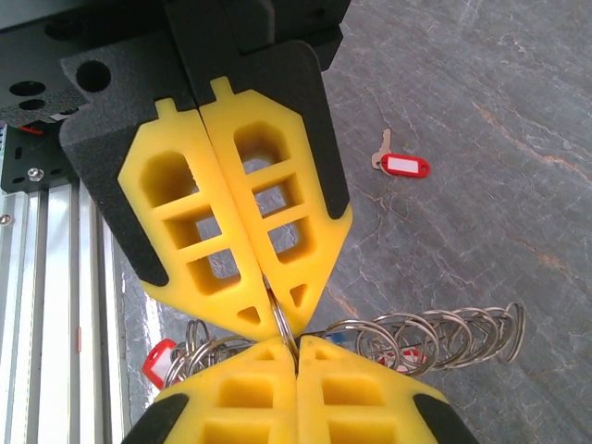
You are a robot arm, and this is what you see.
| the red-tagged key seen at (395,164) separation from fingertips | 11.4 inches |
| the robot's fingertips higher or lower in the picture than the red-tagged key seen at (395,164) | lower |
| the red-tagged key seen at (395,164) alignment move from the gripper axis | right: 3.6 inches and down: 1.3 inches |
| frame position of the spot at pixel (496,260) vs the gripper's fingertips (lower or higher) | higher |
